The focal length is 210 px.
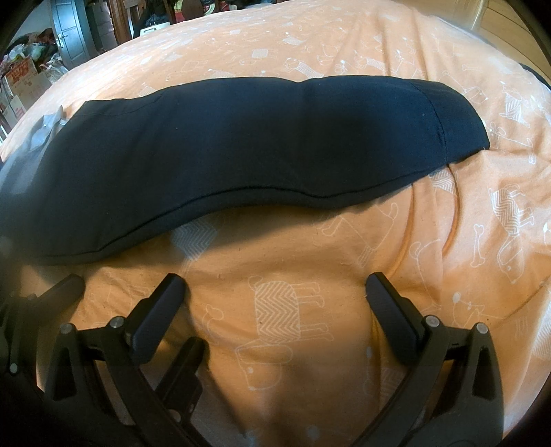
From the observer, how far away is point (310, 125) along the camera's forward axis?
141 millimetres

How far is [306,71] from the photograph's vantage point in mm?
219

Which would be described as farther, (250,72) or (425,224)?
(250,72)

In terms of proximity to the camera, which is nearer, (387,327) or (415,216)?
(387,327)

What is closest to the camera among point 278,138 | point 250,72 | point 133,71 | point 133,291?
point 133,291

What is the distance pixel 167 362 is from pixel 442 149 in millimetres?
253

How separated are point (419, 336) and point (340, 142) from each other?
4.91 inches

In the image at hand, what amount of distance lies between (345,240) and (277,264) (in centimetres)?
3.9

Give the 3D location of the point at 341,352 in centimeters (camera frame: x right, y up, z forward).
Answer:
(3.5, -6.7, 8.9)

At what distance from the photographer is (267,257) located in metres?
0.111

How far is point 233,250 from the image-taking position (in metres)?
0.114

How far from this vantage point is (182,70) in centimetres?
25.3

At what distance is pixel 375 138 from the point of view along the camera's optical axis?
0.132 m

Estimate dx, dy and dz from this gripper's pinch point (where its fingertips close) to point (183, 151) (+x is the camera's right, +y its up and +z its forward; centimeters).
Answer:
(-6.6, 8.6, 0.9)

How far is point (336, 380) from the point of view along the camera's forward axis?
82 mm

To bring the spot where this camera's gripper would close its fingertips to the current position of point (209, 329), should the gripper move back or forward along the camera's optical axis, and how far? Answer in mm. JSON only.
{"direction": "back", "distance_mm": 33}

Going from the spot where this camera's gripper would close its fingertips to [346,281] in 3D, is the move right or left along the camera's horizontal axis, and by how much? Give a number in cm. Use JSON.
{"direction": "right", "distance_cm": 3.7}

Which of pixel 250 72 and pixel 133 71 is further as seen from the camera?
pixel 133 71

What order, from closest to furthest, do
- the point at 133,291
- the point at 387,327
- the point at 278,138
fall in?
the point at 387,327 < the point at 133,291 < the point at 278,138

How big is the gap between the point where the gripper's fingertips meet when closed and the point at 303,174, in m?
0.068

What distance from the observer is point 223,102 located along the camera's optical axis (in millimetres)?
152

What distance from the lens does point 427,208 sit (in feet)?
0.362

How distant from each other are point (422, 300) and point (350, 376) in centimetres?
5.7

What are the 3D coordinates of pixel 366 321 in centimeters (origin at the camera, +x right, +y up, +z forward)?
(4.9, -5.3, 9.5)

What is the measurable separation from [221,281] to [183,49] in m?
0.501

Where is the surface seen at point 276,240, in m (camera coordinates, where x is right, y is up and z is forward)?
(0.002, -0.011, 0.114)

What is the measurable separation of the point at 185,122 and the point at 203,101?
2.7 cm
